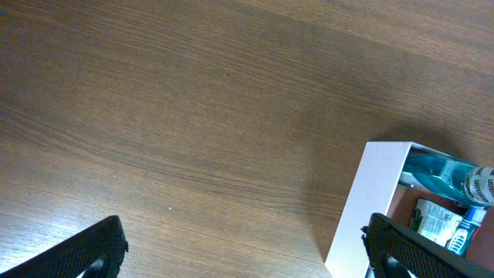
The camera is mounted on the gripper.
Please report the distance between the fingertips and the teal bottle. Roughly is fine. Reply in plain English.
Looks like 231 millimeters.
